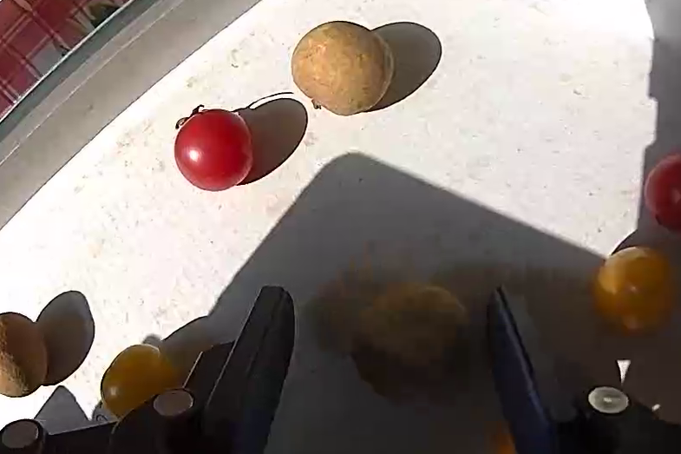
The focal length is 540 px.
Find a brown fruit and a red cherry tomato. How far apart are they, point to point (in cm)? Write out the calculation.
Brown fruit: at (340, 65), depth ≈ 13.5 cm
Red cherry tomato: at (215, 140), depth ≈ 13.5 cm
Offset across the image ≈ 3.8 cm
Depth offset = 13.5 − 13.5 = 0.0 cm
Straight-line distance = √(offset across the image² + depth offset²) = √(3.8² + 0.0²) = 3.8 cm
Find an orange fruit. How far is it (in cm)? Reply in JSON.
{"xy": [634, 285], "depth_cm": 11.0}
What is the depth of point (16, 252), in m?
0.15
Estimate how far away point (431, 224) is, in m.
0.14
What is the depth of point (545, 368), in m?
0.09
